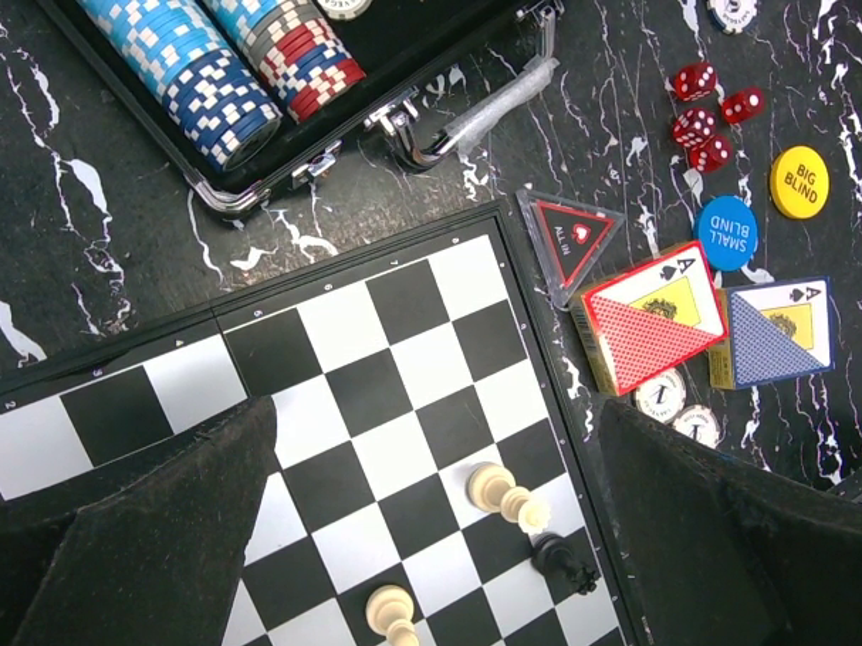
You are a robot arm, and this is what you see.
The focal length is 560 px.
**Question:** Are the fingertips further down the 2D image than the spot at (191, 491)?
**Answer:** No

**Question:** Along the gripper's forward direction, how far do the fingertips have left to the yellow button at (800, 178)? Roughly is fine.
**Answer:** 26 cm

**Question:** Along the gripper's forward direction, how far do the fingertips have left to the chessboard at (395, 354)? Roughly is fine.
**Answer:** 10 cm

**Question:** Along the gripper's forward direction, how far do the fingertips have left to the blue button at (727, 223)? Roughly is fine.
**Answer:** 22 cm

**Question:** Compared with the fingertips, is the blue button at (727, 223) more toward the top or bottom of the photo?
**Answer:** Top

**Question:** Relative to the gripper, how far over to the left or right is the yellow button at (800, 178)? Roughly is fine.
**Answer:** 25 cm right

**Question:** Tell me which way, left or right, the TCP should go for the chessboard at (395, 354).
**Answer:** Left

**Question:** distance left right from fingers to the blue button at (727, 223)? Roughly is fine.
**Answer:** 19 cm right

